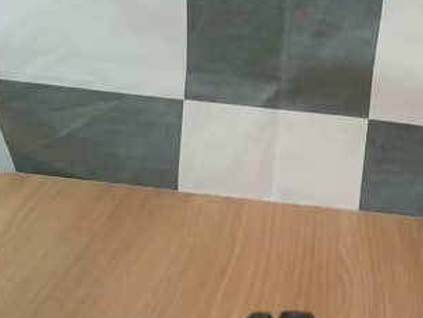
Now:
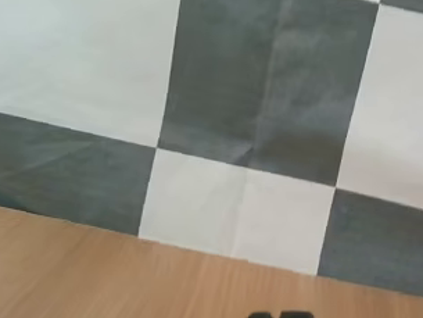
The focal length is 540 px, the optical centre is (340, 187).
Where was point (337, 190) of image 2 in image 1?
[370, 122]
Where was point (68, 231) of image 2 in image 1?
[110, 191]
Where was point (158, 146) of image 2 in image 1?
[185, 97]
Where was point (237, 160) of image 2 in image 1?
[266, 102]
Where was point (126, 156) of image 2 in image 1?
[156, 111]
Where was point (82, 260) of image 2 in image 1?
[127, 217]
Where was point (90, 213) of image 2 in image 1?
[129, 172]
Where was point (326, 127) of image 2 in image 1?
[352, 56]
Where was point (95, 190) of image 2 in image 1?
[130, 149]
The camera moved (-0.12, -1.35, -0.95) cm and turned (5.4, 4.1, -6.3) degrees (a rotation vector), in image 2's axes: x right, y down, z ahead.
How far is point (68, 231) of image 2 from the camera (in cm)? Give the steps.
Match in image 1: (110, 191)
Lens distortion: small
With the camera's turn undone = (110, 191) rotated by (-5.4, -4.1, 6.3) degrees = (60, 215)
Parallax in y = 215 - 231 = -16 px
Pixels from centre = 215 - 187 = 28 px
Depth = (focal length * move down - pixels from centre * move ahead) / parallax = (540 * (-1.35) - 28 * (-0.95)) / (-16) = (-729 - (-26.6)) / (-16) = -702.4 / (-16) = 43.9 cm
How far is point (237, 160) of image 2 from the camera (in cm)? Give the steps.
Match in image 1: (266, 102)
Lens distortion: small
With the camera's turn undone = (266, 102) rotated by (-5.4, -4.1, 6.3) degrees = (234, 143)
Parallax in y = 143 - 160 = -17 px
Pixels from centre = 143 - 187 = -44 px
Depth = (focal length * move down - pixels from centre * move ahead) / parallax = (540 * (-1.35) - (-44) * (-0.95)) / (-17) = (-729 - 41.8) / (-17) = -770.8 / (-17) = 45.3 cm
